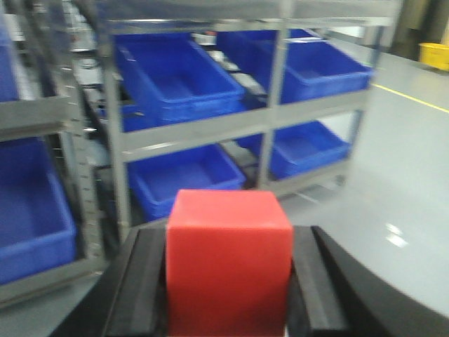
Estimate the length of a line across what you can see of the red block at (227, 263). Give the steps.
True span ~ 3.2 cm
Opposite edges: (166, 263), (290, 263)
Span in pixels = 290 - 166 = 124 px
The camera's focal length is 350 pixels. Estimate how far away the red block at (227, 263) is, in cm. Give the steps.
Distance = focal length * true span / span in pixels = 350 * 3.2 / 124 = 9.0 cm
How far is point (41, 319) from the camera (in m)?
1.132
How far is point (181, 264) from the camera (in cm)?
8.8
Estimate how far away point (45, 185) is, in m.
1.422
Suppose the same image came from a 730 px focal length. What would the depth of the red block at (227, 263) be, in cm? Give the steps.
Distance = focal length * true span / span in pixels = 730 * 3.2 / 124 = 18.8 cm
